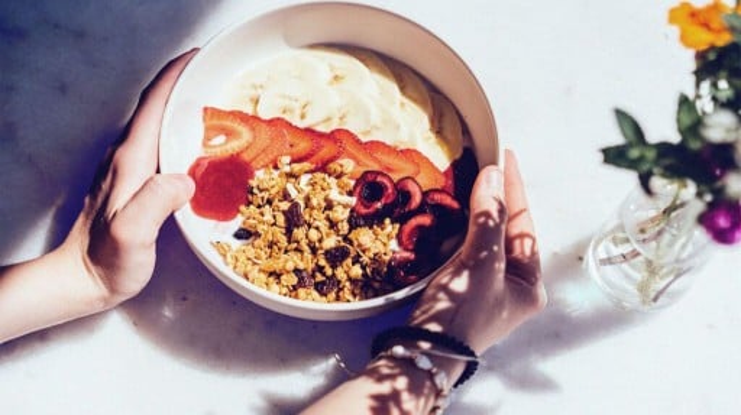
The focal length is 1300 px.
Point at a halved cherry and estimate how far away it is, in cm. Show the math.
Location: (374, 193)
Opposite edges: (358, 213), (387, 175)
Apparent span = sqrt((387 - 358)^2 + (213 - 175)^2) = 48 px
Physical span: about 2.5 cm
Depth = focal length * physical span / apparent span = 1300 * 2.5 / 48 = 67.7 cm
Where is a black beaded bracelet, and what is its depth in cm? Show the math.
Location: (432, 339)
Opposite edges: (379, 333), (478, 360)
Apparent span = sqrt((478 - 379)^2 + (360 - 333)^2) = 103 px
Physical span: about 5.0 cm
Depth = focal length * physical span / apparent span = 1300 * 5.0 / 103 = 63.1 cm
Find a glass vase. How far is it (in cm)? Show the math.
Location: (650, 247)
Opposite edges: (611, 298), (692, 191)
Apparent span = sqrt((692 - 611)^2 + (298 - 191)^2) = 134 px
Physical span: about 6.7 cm
Depth = focal length * physical span / apparent span = 1300 * 6.7 / 134 = 65.0 cm
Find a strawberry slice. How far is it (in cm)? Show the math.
Location: (392, 159)
Opposite edges: (365, 142), (414, 175)
Apparent span = sqrt((414 - 365)^2 + (175 - 142)^2) = 59 px
Physical span: about 3.1 cm
Depth = focal length * physical span / apparent span = 1300 * 3.1 / 59 = 68.3 cm
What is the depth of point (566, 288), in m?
0.695
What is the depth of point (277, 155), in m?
0.686
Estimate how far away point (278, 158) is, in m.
0.686
